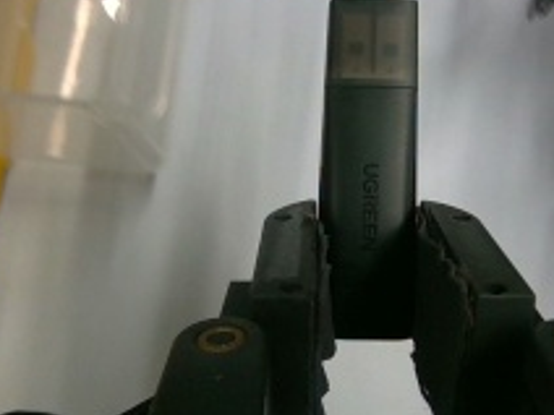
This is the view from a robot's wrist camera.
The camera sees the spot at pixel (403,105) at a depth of 3.5 in.
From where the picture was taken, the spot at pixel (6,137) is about 8.0 in away.
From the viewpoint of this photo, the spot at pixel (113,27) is 10.6 in away.
